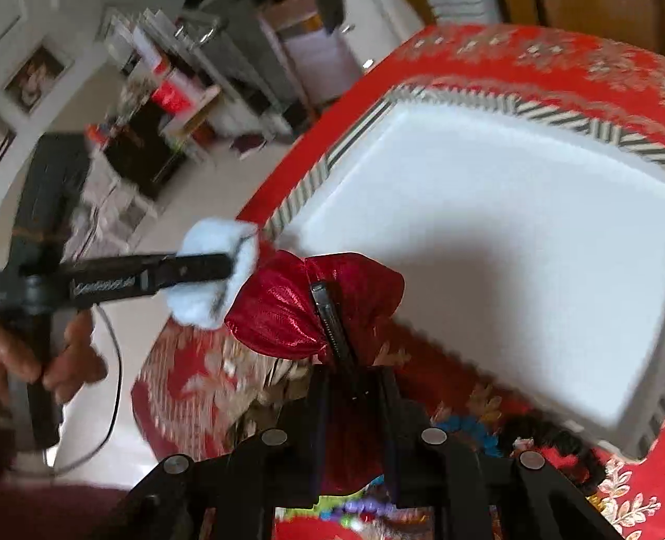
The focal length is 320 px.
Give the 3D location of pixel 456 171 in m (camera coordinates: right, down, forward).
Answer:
(0.107, -0.088, 0.258)

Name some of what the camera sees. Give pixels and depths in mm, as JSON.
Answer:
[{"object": "blue scrunchie", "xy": [473, 432], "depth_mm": 156}, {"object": "shiny red satin bow clip", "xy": [301, 309], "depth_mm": 119}]

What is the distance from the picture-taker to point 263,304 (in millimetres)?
125

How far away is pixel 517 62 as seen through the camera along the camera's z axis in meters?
0.308

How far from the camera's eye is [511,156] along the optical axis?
0.237 meters

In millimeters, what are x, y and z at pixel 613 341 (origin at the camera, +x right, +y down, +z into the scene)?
(169, 39, 135)

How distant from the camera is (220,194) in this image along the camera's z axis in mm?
2149

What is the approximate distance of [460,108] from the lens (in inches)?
10.92

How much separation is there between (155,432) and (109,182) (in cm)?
303.3

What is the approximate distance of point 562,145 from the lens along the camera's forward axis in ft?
0.702

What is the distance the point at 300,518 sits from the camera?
17.4 cm

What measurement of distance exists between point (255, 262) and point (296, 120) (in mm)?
2170

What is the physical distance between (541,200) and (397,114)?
0.201 m

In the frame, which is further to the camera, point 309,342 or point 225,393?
point 225,393

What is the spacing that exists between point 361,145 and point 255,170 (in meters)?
1.919

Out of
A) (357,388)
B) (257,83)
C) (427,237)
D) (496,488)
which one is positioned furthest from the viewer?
(257,83)

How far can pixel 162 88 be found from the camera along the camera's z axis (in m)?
2.157
